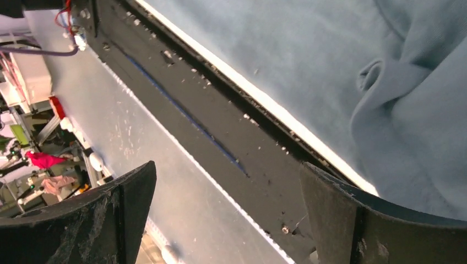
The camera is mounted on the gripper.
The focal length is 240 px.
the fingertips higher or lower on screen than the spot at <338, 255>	higher
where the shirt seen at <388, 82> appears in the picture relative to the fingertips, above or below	above
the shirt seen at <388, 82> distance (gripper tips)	10.3 cm
